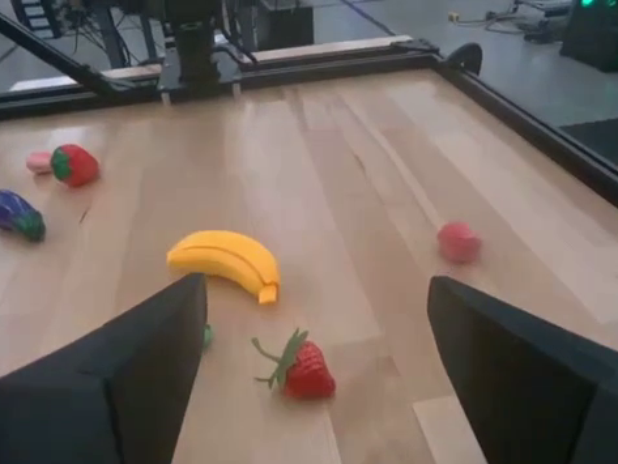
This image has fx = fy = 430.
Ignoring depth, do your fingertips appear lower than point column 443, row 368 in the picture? no
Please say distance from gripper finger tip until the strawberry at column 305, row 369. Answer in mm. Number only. 149
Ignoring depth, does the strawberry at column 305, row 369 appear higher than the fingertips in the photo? no
